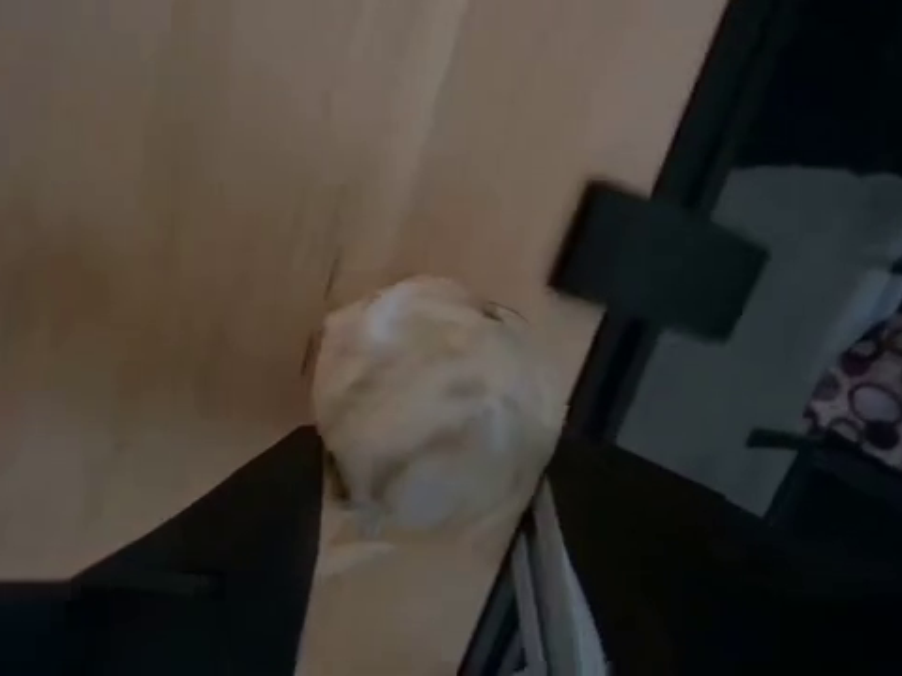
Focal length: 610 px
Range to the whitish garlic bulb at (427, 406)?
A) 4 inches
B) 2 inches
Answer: A) 4 inches
